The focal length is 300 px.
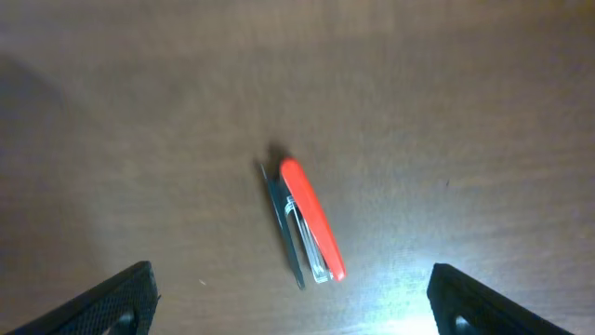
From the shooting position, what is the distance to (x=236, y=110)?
250mm

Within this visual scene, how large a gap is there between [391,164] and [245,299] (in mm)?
168

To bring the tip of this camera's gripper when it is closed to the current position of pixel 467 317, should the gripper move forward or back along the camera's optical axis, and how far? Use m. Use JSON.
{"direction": "back", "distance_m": 0.019}

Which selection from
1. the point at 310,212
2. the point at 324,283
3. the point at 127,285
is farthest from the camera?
the point at 324,283

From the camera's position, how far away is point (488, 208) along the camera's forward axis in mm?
263

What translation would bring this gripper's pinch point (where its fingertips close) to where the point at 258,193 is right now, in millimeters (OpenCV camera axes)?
(-30, -13, 157)

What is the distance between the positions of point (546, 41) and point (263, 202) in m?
0.28

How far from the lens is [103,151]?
24.5 centimetres

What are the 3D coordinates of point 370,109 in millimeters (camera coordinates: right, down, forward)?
(64, -48, 256)

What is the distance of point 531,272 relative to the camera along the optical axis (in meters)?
0.27

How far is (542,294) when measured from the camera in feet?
0.88

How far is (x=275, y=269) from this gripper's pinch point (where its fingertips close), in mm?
168

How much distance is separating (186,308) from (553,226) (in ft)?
1.08

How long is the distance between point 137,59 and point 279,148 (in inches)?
5.39

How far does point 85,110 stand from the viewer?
0.798ft

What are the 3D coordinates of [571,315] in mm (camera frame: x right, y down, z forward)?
(248, 134, 269)

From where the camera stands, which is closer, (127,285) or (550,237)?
(127,285)

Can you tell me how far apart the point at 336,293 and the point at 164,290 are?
0.474 ft

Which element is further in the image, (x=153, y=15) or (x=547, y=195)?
(x=547, y=195)

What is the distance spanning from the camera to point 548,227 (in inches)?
10.48

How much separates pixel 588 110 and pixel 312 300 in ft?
0.97

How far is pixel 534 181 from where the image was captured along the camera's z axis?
26.5 centimetres

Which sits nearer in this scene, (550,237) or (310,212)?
(310,212)

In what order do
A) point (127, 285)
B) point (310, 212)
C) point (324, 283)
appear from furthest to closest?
point (324, 283) → point (310, 212) → point (127, 285)

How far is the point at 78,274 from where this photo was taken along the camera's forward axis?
246 millimetres

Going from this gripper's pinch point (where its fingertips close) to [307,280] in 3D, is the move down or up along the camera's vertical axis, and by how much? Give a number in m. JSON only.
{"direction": "down", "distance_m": 0.062}

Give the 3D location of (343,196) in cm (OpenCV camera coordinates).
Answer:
(4.1, 2.6, 25.6)
